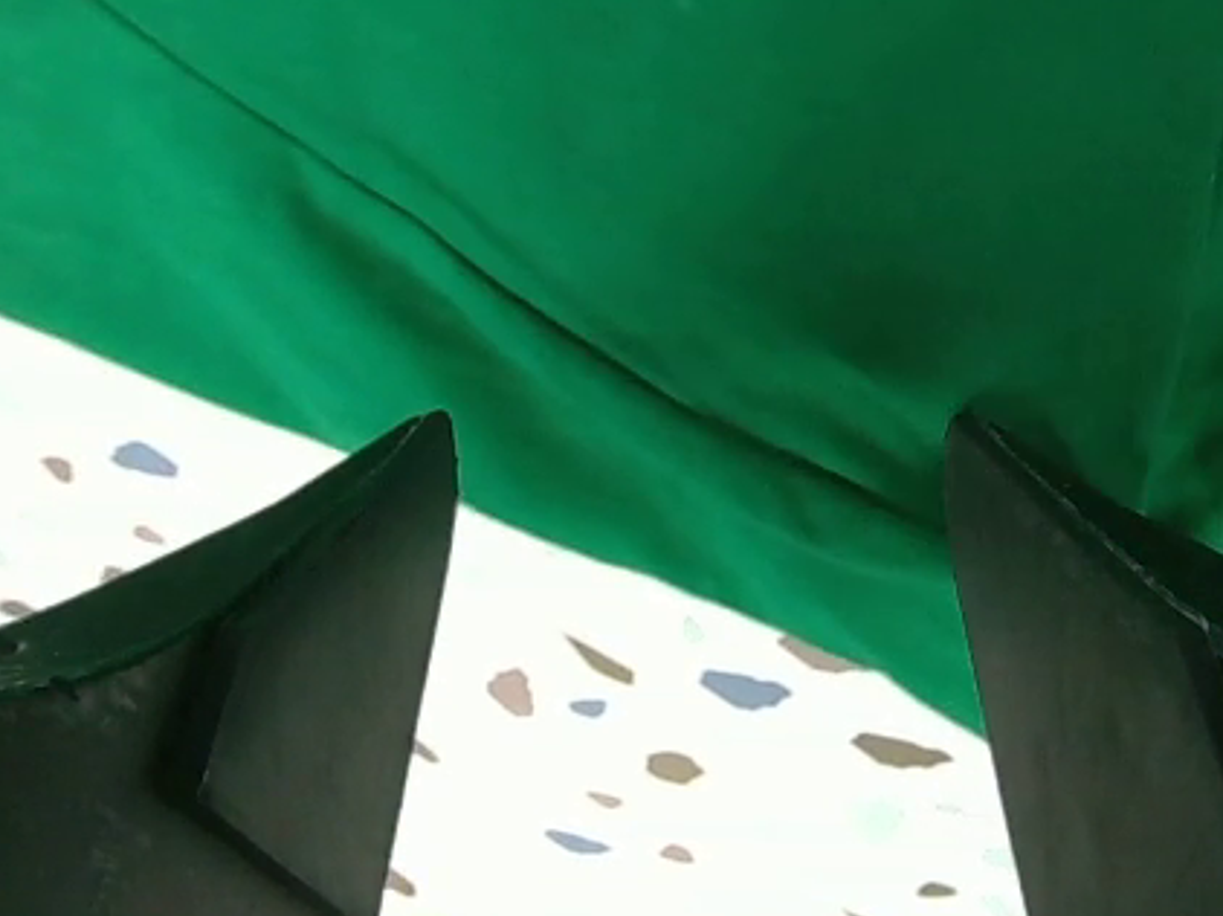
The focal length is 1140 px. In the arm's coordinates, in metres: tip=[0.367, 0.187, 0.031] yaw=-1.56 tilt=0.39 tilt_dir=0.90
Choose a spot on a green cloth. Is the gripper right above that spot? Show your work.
Green cloth: pixel (688, 39)
Going straight down, the gripper lands at: (728, 375)
Gap right in the image ~ -0.006 m
Gap up in the image ~ 0.048 m
Image right, in the arm's axes = (cos(yaw), sin(yaw)) = (cos(-1.56), sin(-1.56)) = (0.011, -1.000)
Image up, in the arm's axes = (-sin(yaw), cos(yaw)) = (1.000, 0.011)
Move = gap right * image right + gap up * image up = -0.006 * (0.011, -1.000) + 0.048 * (1.000, 0.011) = (0.048, 0.007) m
New position = tip + move = (0.367, 0.187) + (0.048, 0.007) = (0.415, 0.194) m
Length of the move = sqrt(0.048**2 + 0.007**2) = 0.049 m
Lined up (within 0.02 m)? 0.049 >= 0.02, so no
